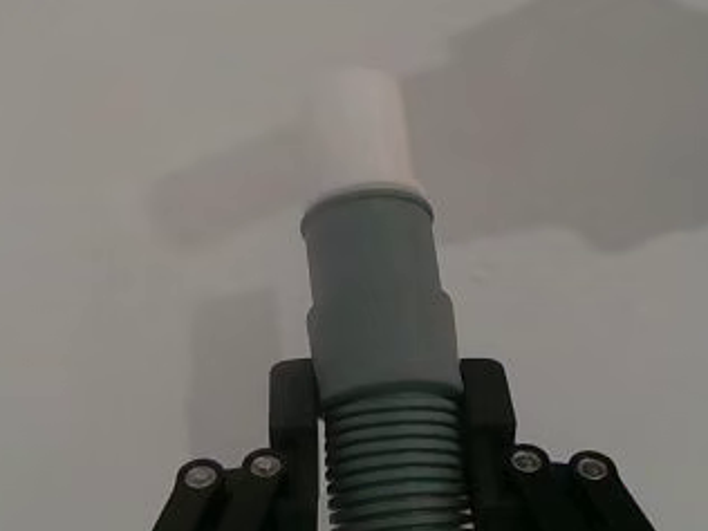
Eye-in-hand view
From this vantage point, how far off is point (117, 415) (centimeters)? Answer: 20.5 centimeters
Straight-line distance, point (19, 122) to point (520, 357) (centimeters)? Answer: 15.4 centimeters
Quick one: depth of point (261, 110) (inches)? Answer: 9.7 inches
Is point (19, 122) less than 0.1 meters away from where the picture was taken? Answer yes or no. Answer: no
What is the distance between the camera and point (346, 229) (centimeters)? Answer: 15.3 centimeters
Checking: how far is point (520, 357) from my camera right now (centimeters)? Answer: 20.5 centimeters
